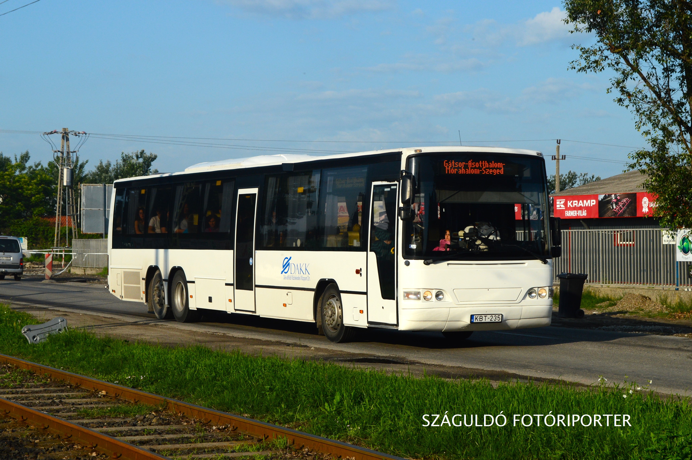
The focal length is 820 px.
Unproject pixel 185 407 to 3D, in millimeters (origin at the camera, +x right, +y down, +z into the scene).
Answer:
(-1547, 1714, 7859)

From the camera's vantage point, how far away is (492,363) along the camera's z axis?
11508mm

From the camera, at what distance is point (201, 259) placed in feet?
56.8

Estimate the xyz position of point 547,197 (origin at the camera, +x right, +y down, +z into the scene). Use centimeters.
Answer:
(323, -52, 1305)

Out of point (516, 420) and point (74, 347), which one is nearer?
point (516, 420)

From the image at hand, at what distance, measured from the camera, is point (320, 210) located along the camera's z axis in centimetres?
1423

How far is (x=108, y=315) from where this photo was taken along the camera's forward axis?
20.0m

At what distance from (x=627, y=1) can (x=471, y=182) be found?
7.89 meters

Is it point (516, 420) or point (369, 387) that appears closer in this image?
point (516, 420)

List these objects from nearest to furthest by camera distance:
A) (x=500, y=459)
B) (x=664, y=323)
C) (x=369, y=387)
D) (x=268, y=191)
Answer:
(x=500, y=459)
(x=369, y=387)
(x=268, y=191)
(x=664, y=323)

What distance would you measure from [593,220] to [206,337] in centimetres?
2933

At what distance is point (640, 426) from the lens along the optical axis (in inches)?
239

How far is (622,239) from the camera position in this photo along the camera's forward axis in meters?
26.6

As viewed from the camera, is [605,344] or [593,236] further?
[593,236]

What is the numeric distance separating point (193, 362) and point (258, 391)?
7.22ft

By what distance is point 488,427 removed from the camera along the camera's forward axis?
6.32 m

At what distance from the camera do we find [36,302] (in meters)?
25.0

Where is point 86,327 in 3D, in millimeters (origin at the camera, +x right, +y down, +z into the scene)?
(-5026, 1898, 15781)

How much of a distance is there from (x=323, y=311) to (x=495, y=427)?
8032 mm

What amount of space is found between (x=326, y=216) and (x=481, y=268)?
300 cm

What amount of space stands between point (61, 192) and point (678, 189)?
50001 mm

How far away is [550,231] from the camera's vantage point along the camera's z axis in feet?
42.7

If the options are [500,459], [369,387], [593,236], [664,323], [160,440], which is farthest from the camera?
[593,236]
